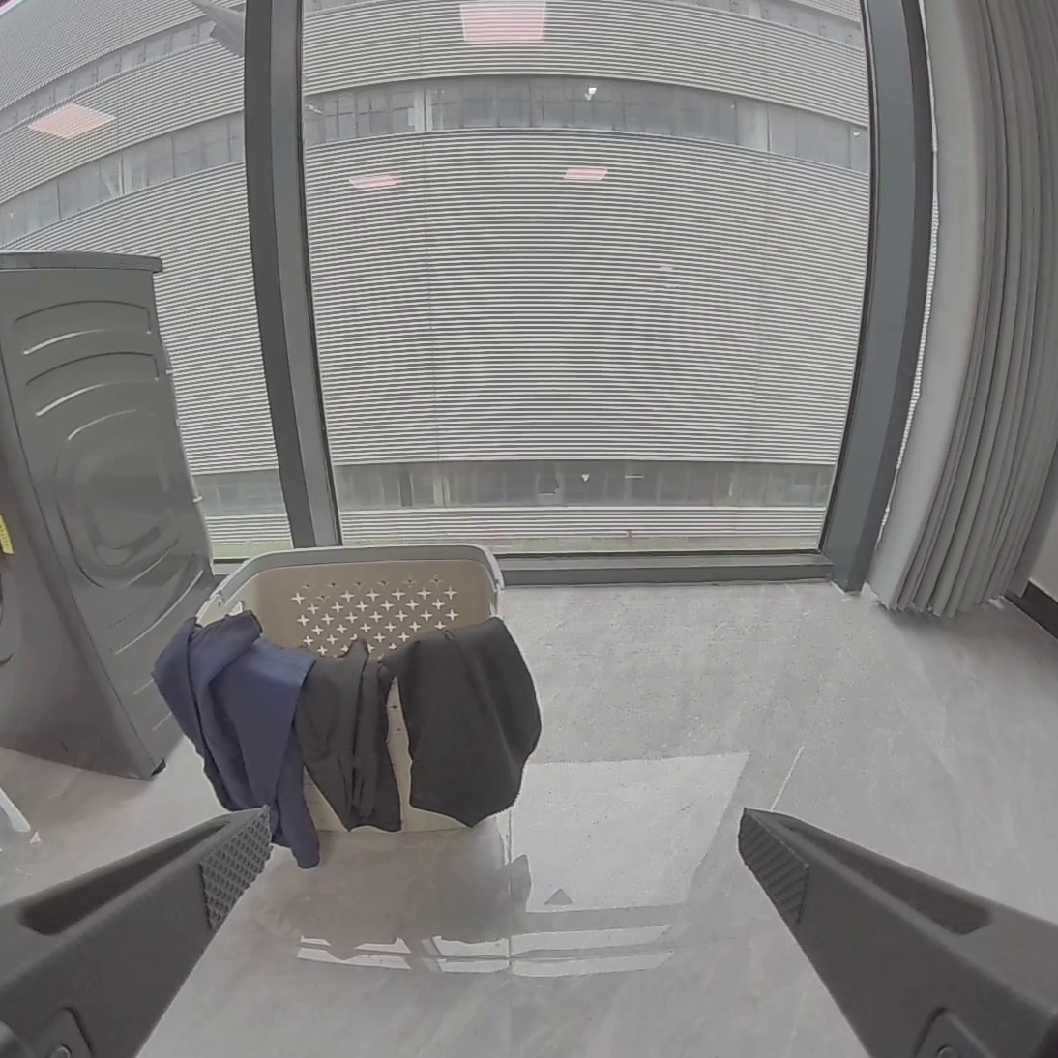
<question>The blue garment located at (229,685) stays put; if you carried the laundry basket located at (396,592) there, would you move it right or left across the image?
(A) right
(B) left</question>
<answer>B</answer>
<question>Seen from the camera, does the blue garment located at (229,685) appear closer or farther than the laundry basket located at (396,592)?
(A) farther
(B) closer</question>
<answer>B</answer>
<question>Seen from the wrist camera, is moving the blue garment located at (229,685) toward the dark garment located at (467,690) a move to the right or to the left?
(A) left
(B) right</question>
<answer>B</answer>
